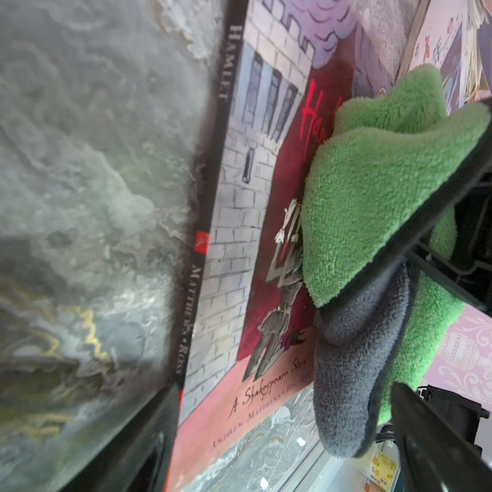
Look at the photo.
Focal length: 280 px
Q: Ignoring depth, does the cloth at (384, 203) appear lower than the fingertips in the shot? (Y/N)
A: N.
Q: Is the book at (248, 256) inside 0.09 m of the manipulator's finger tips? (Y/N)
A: Y.
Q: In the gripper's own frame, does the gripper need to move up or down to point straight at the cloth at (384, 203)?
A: Up.
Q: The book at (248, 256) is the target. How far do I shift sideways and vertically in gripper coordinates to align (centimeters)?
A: Left 1.6 cm, up 2.9 cm.
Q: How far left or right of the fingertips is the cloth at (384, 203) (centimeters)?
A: Right 3.7 cm.
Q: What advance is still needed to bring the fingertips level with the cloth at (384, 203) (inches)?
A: About 1.4 in.
